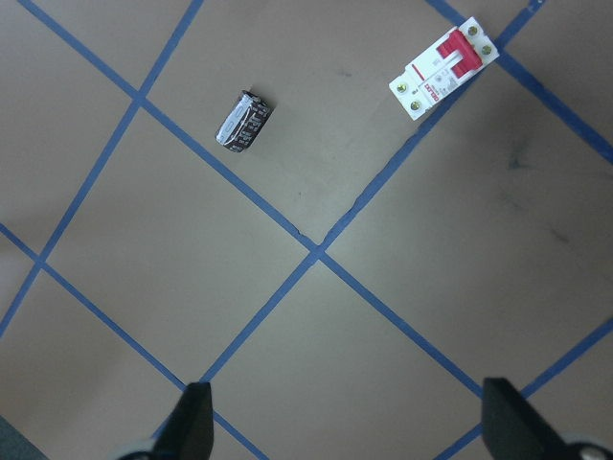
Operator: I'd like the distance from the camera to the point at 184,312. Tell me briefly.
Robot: Somewhere near 49.8 cm.
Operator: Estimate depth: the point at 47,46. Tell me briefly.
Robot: Maybe 46.1 cm.
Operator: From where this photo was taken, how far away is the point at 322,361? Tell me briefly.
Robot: Approximately 47.3 cm.
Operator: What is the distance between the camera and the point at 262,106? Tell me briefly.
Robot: 40.5 cm or so.
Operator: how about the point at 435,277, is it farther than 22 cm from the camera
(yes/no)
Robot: Yes
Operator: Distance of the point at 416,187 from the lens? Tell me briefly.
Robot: I'd estimate 41.0 cm.
